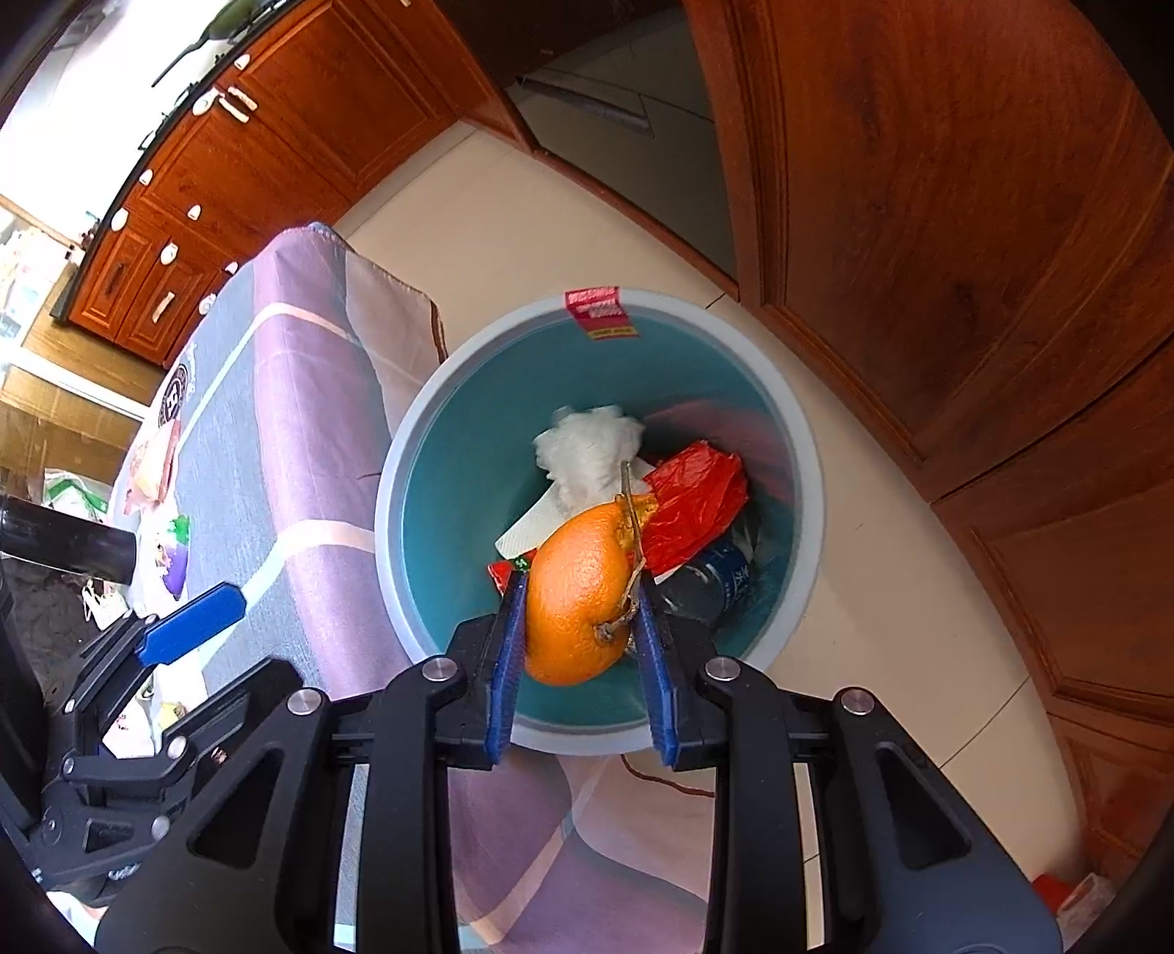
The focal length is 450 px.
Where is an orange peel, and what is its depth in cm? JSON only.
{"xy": [580, 595], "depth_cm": 10.7}
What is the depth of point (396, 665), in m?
0.20
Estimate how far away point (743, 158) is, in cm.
30.7
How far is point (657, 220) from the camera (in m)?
0.63
